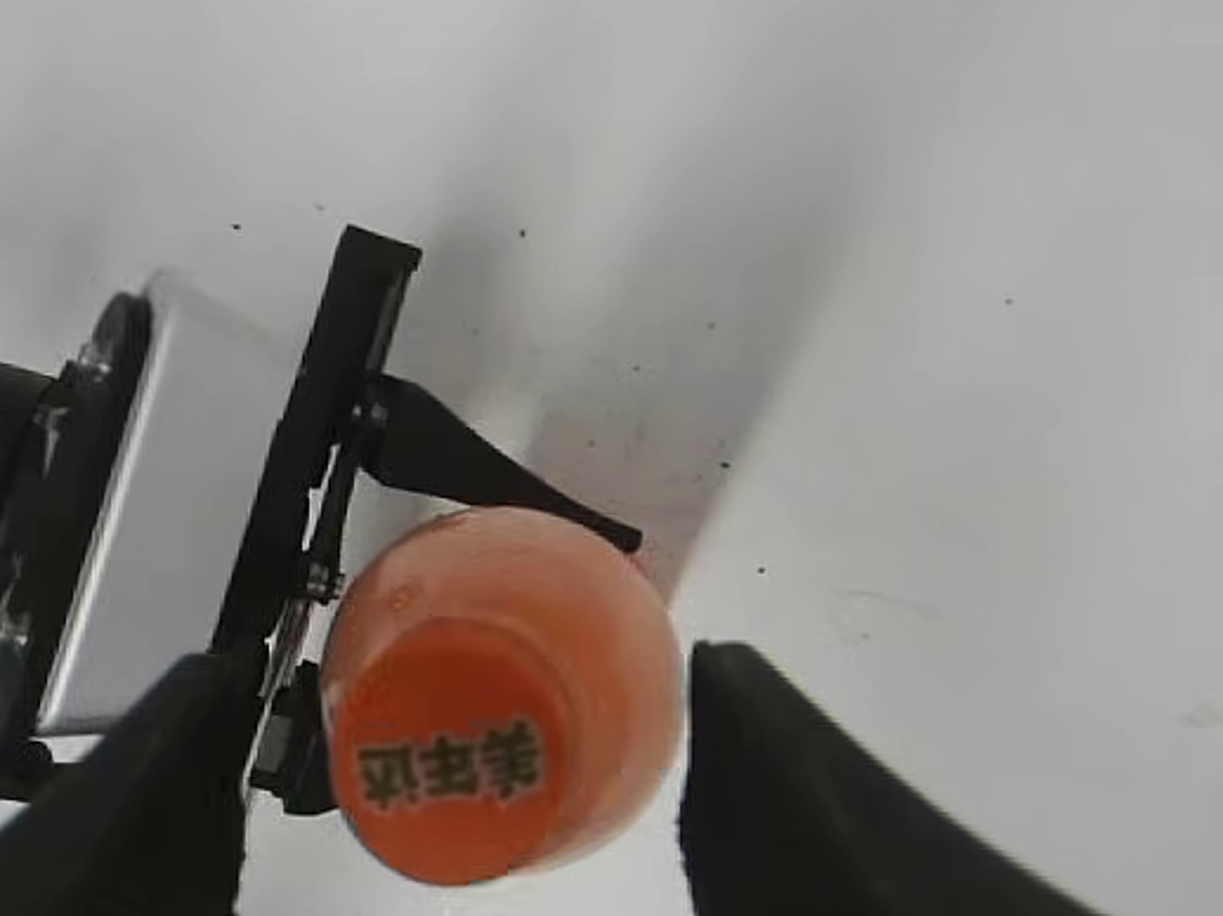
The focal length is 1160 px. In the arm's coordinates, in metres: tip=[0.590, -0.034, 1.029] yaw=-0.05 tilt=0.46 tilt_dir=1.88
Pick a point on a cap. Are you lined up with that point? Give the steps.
Cap: pixel (447, 775)
Where the gripper would land: (477, 722)
Error right in the image ≈ -0.004 m
Error up in the image ≈ -0.005 m
Image right, in the arm's axes = (cos(yaw), sin(yaw)) = (cos(-0.05), sin(-0.05)) = (0.999, -0.050)
Image up, in the arm's axes = (-sin(yaw), cos(yaw)) = (0.050, 0.999)
Move = error right · image right + error up · image up = -0.004 · (0.999, -0.050) + (-0.005) · (0.050, 0.999) = (-0.004, -0.005) m
New position = tip + move = (0.590, -0.034) + (-0.004, -0.005) = (0.586, -0.039) m
Length of the move = √((-0.004)² + (-0.005)²) = 0.006 m
Lined up (within 0.02 m)? 0.006 < 0.02, so yes
